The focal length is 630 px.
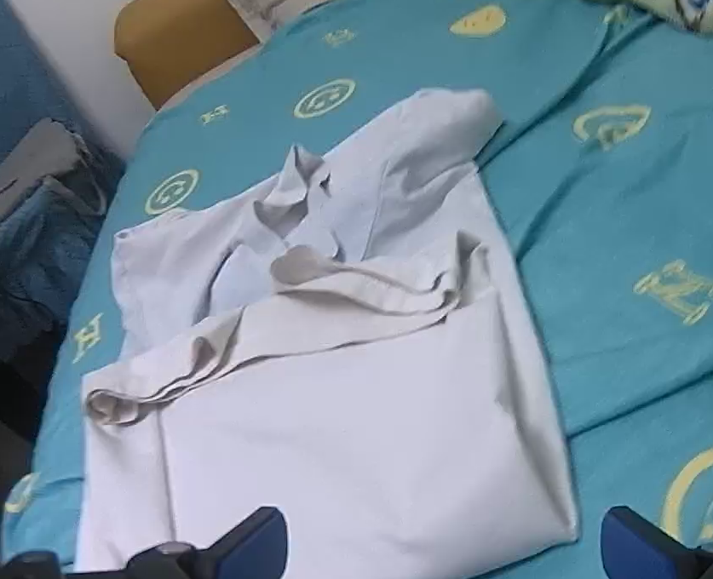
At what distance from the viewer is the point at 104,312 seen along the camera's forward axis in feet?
1.894

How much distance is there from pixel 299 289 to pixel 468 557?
185 millimetres

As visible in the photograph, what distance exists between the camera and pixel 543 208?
1.274 feet

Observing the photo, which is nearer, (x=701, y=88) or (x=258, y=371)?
(x=258, y=371)

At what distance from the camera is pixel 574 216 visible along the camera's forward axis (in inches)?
14.97

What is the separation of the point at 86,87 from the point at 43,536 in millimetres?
1137

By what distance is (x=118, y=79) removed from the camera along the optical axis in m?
1.256

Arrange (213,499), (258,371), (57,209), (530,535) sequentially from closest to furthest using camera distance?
(530,535) → (213,499) → (258,371) → (57,209)

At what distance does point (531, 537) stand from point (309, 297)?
0.645 feet

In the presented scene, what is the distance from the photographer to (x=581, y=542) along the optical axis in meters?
0.225

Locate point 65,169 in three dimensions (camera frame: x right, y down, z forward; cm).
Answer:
(-53.2, -22.6, 105.0)

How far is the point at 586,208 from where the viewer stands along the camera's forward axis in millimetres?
384

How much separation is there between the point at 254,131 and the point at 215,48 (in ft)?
1.530

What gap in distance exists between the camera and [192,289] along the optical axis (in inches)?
18.10

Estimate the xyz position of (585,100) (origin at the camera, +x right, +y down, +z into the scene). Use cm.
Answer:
(18.8, -16.5, 49.5)

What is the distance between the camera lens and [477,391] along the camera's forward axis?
0.285m

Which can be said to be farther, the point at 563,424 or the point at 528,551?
the point at 563,424

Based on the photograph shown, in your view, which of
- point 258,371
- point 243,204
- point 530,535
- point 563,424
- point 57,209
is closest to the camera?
point 530,535

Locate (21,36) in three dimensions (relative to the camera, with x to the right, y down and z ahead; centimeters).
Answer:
(-73.2, -55.7, 114.7)

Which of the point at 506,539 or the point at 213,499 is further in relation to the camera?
the point at 213,499

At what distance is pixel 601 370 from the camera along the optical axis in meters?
0.278

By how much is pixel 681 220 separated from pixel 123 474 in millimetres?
376

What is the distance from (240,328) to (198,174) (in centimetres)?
37.5
